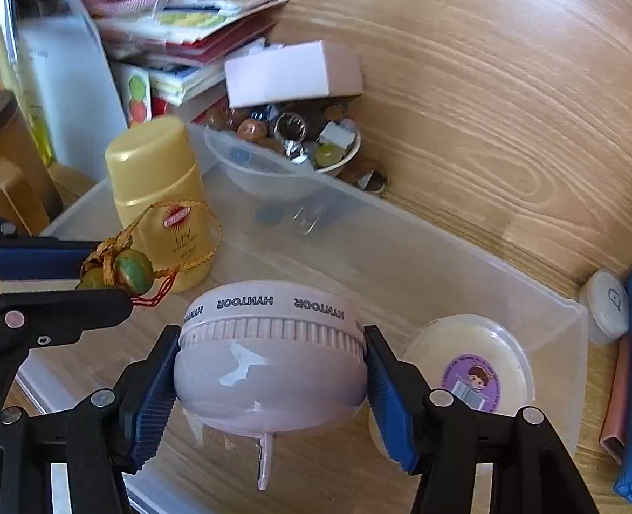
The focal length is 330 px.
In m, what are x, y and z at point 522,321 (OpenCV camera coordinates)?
(0.115, 0.035, 0.155)

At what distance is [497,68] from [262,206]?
19.8 cm

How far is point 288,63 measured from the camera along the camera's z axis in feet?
0.560

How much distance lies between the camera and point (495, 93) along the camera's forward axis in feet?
0.624

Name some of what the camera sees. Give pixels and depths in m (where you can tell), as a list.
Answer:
- round lidded tub [469,367]: 0.120 m
- green gourd charm [132,270]: 0.115 m
- yellow sunscreen bottle [163,194]: 0.136 m
- clear plastic bin [464,248]

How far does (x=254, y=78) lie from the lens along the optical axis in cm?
18.4

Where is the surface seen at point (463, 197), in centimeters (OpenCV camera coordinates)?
(12.6, -4.9, 26.0)

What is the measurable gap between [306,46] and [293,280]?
14.3cm

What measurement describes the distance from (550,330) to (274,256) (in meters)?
0.180

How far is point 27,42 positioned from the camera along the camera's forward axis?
15.4 centimetres

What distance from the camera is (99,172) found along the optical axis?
0.232m

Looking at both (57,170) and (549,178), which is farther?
(57,170)

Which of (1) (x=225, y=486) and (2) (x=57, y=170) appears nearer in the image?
(1) (x=225, y=486)

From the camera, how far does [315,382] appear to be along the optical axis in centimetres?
7.8

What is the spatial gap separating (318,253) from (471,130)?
0.148 meters

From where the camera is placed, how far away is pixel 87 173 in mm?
242

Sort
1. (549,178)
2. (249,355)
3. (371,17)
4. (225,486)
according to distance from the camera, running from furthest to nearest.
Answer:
(549,178), (371,17), (225,486), (249,355)

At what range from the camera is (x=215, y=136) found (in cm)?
17.6
